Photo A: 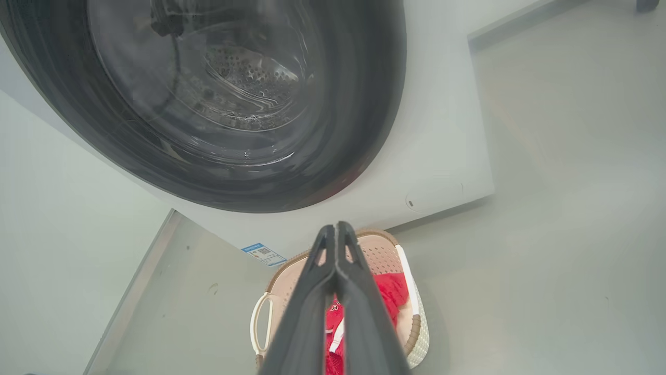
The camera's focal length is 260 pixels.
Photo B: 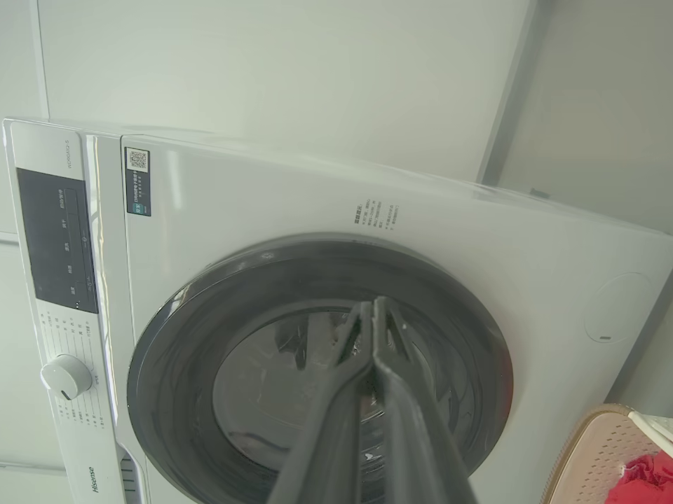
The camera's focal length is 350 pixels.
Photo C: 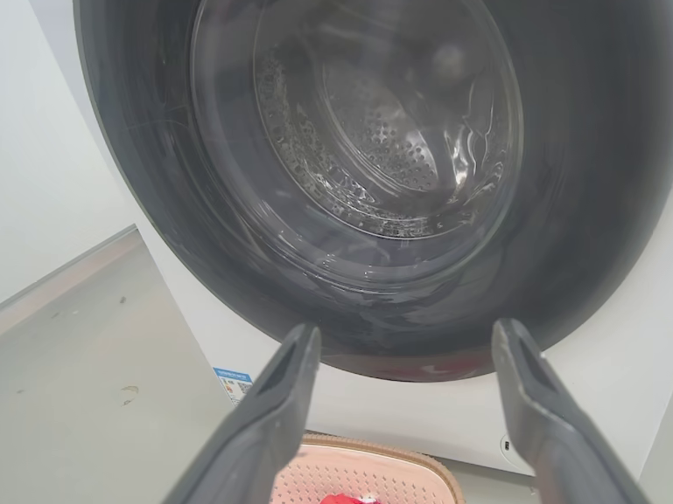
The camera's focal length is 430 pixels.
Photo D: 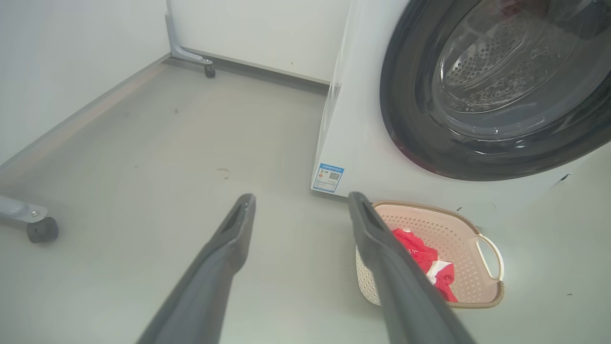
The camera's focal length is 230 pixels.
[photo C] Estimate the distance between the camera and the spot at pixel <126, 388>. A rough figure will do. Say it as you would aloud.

seventy-six centimetres

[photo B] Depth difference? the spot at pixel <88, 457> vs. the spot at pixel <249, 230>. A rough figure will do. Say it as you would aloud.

eight centimetres

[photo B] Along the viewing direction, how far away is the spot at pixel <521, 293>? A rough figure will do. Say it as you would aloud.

forty-one centimetres

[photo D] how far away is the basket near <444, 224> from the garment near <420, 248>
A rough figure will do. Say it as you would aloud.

nine centimetres

